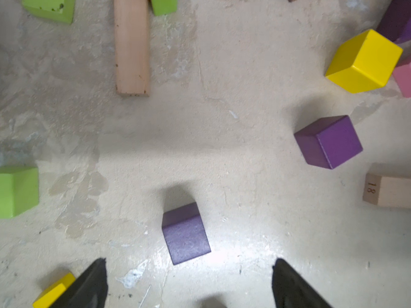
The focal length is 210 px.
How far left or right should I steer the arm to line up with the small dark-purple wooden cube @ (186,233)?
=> Left by 0.4 centimetres
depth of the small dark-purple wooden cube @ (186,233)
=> 15.2 centimetres
